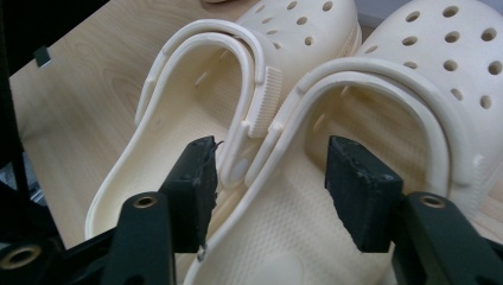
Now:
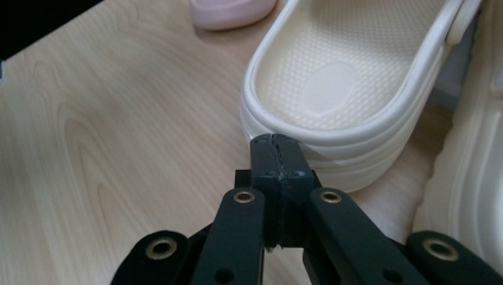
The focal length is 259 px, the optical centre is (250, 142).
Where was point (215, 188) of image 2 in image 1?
hidden
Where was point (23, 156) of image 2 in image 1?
[84, 107]
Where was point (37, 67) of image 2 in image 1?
[78, 47]
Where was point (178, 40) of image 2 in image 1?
[189, 14]
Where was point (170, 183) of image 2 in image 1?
hidden
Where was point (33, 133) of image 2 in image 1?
[88, 91]
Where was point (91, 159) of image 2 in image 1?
[138, 100]
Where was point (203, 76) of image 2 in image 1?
hidden
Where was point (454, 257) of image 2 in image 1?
on the gripper
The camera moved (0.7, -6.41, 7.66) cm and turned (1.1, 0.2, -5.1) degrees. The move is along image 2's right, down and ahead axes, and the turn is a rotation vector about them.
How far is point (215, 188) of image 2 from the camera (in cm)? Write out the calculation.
Same point in image 1: hidden, so can't triangulate
Estimated depth ≈ 16.8 cm
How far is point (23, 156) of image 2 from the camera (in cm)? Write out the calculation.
Same point in image 1: (84, 107)
Lens distortion: small
Corrected for the turn = (84, 107) rotated by (-1.1, -0.2, 5.1) degrees = (87, 97)
Disparity in x = 87 − 23 = 64 px
Pixels from centre = 87 − 250 = -163 px
Depth = (focal length × move right − pixels from centre × move ahead) / disparity = (259 × 0.7 − (-163) × 7.66) / 64 = (181.3 − (-1248.58)) / 64 = 1429.88 / 64 = 22.3 cm
